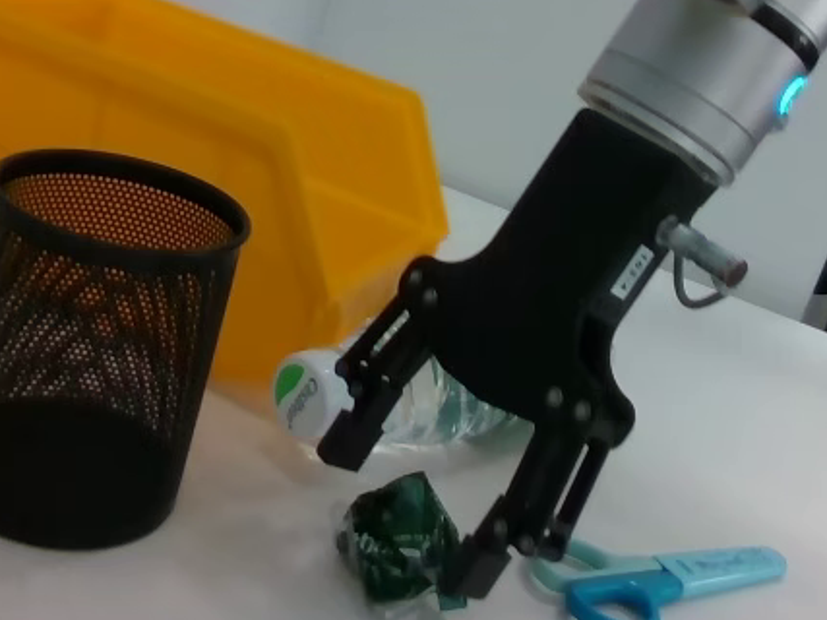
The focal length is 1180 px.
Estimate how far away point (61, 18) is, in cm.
57.7
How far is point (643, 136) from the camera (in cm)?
36.7
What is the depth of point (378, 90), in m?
0.571
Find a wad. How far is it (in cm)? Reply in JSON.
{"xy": [403, 545], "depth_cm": 37.7}
